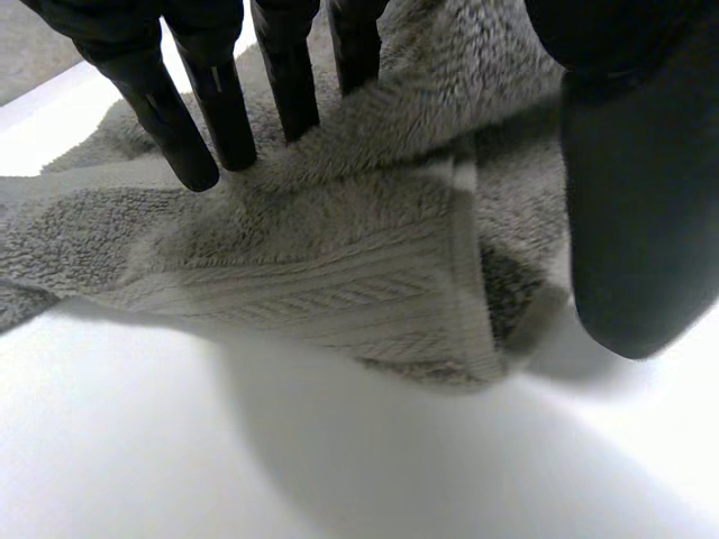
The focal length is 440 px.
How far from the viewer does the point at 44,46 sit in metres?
0.56
